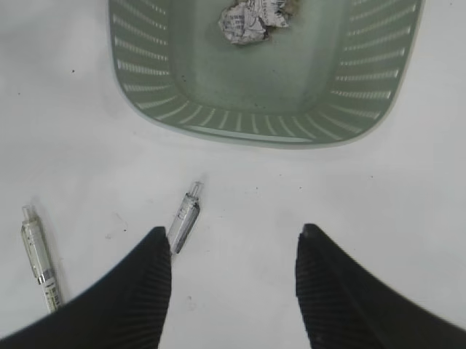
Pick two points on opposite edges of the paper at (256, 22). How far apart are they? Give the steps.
Actual span ≈ 4.6 cm
Edges: (218, 22), (286, 22)
Apparent span = 286 - 218 = 68 px
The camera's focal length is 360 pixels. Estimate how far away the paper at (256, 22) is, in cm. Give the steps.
Distance = focal length * actual span / apparent span = 360 * 4.6 / 68 = 24.4 cm
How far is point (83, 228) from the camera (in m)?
0.29
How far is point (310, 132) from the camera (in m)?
0.21
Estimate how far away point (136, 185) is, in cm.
28.3
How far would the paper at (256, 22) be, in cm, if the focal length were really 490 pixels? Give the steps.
Distance = focal length * actual span / apparent span = 490 * 4.6 / 68 = 33.1 cm
